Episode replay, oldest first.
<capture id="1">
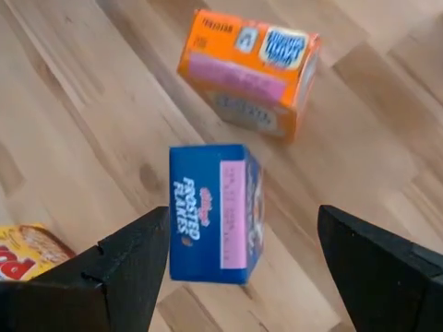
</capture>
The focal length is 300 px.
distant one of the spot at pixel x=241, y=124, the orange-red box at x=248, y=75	the spot at pixel x=241, y=124
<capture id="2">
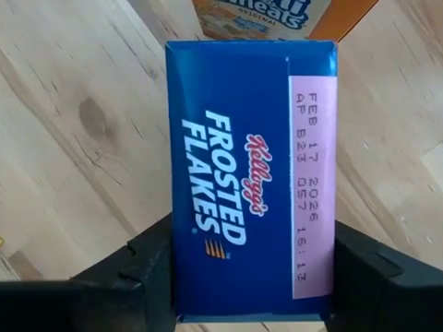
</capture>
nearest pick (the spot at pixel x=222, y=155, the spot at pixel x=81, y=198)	the spot at pixel x=222, y=155
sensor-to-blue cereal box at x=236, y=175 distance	73 millimetres
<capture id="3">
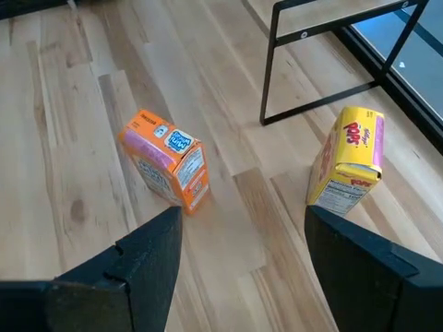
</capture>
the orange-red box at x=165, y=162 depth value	266 millimetres
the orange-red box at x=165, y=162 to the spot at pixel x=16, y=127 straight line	314 millimetres
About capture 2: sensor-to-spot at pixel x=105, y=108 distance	200 millimetres
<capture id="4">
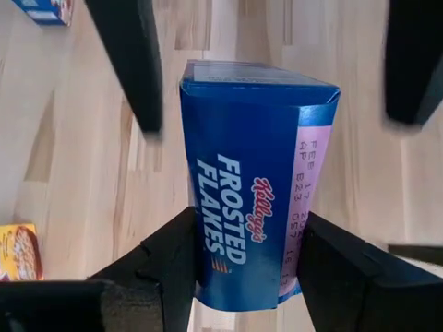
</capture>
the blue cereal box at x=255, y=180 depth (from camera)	78 millimetres
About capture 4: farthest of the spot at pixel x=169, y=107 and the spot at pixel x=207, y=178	the spot at pixel x=169, y=107
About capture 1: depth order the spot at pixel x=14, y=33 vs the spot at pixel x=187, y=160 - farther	the spot at pixel x=14, y=33
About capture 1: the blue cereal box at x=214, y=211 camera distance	155 millimetres
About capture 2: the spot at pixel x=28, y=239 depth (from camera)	208 millimetres
